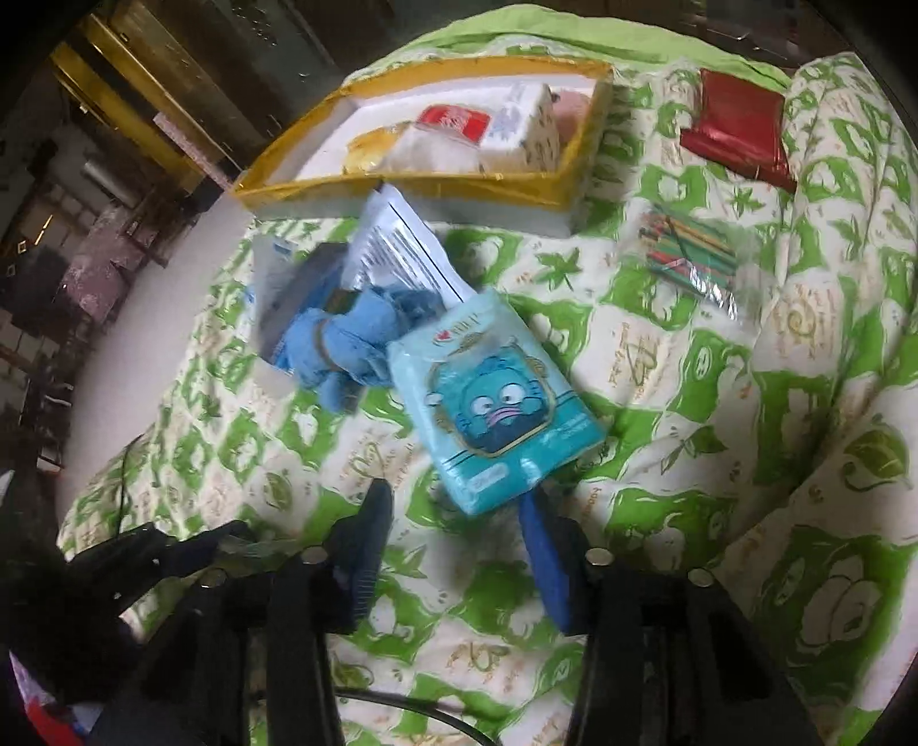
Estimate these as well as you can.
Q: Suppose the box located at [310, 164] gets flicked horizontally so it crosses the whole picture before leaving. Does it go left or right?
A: right
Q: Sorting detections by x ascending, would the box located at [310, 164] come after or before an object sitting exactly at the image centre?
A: before
